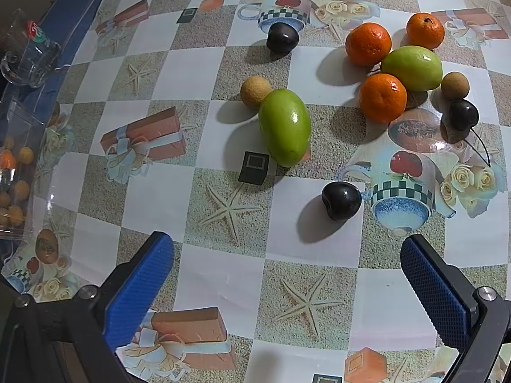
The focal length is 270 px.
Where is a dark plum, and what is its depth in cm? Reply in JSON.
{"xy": [341, 200], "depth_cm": 17.3}
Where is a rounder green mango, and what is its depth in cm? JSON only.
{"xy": [412, 66], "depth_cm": 18.5}
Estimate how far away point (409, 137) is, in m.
0.201
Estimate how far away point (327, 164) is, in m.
0.202
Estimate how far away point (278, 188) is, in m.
0.200
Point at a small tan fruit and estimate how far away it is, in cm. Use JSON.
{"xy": [255, 91], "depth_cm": 20.5}
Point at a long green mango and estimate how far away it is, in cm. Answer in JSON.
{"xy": [284, 126], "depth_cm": 18.0}
